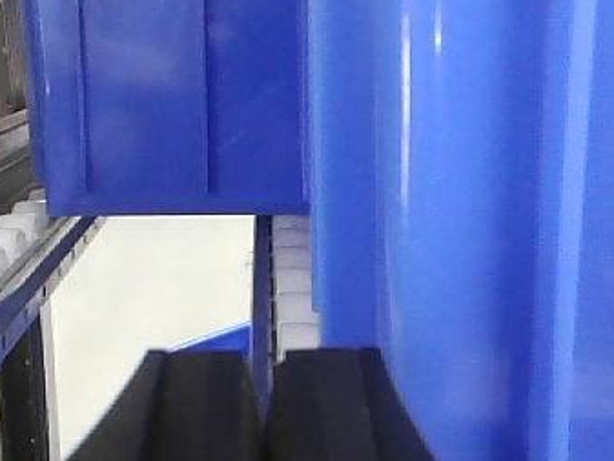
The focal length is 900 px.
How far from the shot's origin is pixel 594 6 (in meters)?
0.15

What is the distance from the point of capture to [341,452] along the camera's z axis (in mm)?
93

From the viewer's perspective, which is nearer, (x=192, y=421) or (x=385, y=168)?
(x=192, y=421)

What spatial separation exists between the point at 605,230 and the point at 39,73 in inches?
15.47

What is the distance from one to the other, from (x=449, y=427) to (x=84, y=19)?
0.36 metres

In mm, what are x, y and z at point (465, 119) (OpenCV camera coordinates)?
(28, -20, 162)

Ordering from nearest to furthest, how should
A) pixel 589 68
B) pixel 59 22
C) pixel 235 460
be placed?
pixel 235 460 < pixel 589 68 < pixel 59 22

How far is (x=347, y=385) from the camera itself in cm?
10.6

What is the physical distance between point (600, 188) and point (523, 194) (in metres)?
0.02

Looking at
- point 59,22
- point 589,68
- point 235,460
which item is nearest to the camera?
point 235,460

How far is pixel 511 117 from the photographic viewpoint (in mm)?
163

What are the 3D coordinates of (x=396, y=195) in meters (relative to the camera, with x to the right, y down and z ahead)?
(0.017, -0.007, 0.169)

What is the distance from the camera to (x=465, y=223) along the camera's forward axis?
169mm

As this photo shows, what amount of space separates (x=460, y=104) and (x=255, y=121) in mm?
381

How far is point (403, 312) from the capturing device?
6.96 inches

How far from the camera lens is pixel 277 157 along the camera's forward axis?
57.4 centimetres

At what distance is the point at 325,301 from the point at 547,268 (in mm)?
65

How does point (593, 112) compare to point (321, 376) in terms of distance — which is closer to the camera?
point (321, 376)

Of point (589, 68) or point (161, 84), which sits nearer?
point (589, 68)

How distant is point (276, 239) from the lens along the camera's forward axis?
62.6 centimetres

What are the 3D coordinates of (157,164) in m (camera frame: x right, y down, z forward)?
(-0.085, -0.037, 0.505)

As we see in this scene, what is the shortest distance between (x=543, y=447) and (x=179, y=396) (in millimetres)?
107

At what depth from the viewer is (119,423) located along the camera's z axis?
0.321ft
